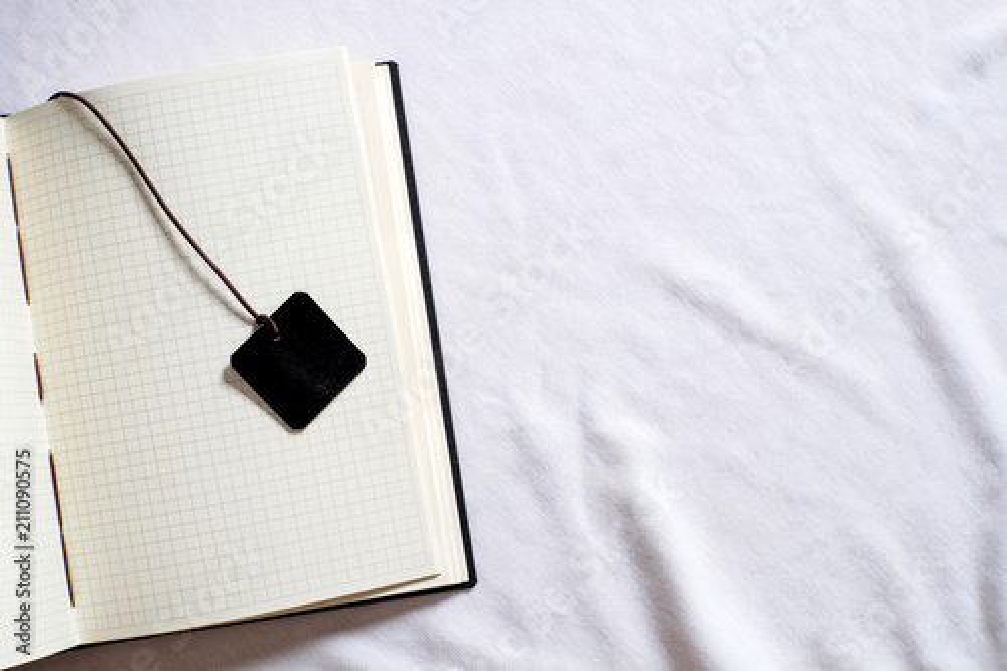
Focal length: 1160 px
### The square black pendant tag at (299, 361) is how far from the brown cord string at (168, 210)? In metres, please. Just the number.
0.073

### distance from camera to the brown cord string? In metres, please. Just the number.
0.423

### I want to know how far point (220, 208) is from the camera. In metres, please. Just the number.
0.426

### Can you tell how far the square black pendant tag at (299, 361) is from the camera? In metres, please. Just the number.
0.425

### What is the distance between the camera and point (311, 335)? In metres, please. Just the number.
0.425

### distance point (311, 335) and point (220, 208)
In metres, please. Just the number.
0.057

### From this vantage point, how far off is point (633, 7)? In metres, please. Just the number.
0.468

